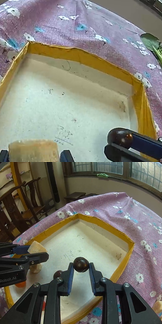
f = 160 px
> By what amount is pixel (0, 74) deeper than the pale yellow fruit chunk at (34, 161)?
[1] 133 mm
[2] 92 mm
2
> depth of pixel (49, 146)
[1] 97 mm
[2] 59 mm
1
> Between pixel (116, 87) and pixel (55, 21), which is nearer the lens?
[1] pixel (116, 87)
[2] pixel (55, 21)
1
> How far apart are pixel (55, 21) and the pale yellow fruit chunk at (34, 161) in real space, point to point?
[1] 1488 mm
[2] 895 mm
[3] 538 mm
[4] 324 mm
4
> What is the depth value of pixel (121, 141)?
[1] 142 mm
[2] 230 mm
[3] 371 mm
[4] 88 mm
1
